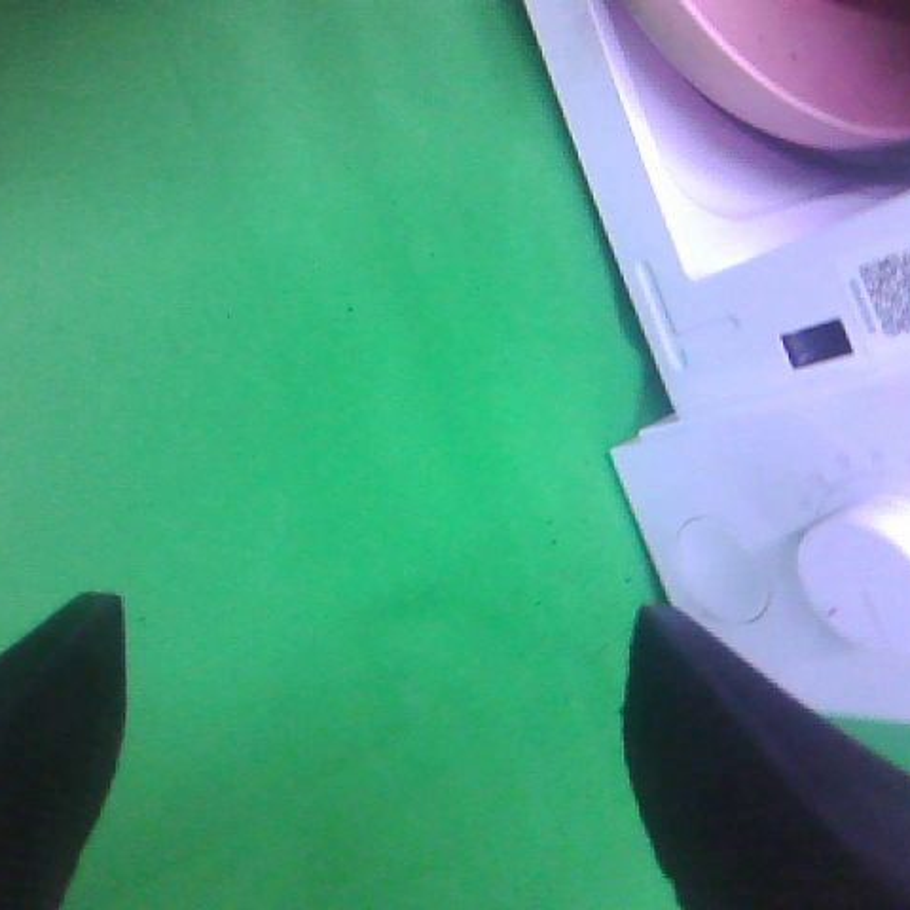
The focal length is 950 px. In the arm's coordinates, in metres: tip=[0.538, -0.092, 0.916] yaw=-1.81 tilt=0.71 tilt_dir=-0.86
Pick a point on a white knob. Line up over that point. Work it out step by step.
White knob: at (886, 569)
Going straight down, the gripper lands at: (111, 636)
Offset right in the image ≈ 0.156 m
Offset up in the image ≈ 0.016 m
Image right, in the arm's axes = (cos(yaw), sin(yaw)) = (cos(-1.81), sin(-1.81)) = (-0.237, -0.972)
Image up, in the arm's axes = (-sin(yaw), cos(yaw)) = (0.972, -0.237)
Move = offset right × image right + offset up × image up = 0.156 × (-0.237, -0.972) + 0.016 × (0.972, -0.237) = (-0.021, -0.155) m
Target = tip + move = (0.538, -0.092) + (-0.021, -0.155) = (0.517, -0.247) m
Distance to move = √((-0.021)² + (-0.155)²) = 0.156 m
Lined up already (within 0.02 m)? 0.156 ≥ 0.02, so no
